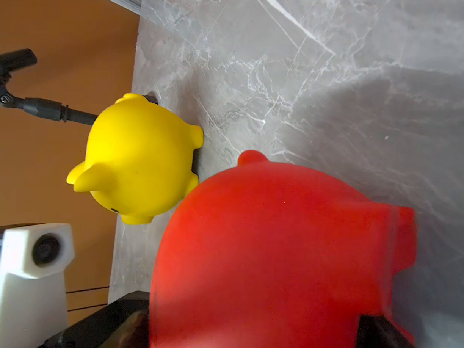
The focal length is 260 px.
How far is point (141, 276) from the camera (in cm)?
38.6
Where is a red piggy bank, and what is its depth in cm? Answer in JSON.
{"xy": [282, 254], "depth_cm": 7.5}
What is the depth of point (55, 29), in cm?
49.8
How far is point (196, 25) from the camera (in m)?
0.327
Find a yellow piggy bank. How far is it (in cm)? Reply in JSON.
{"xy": [135, 169], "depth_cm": 22.7}
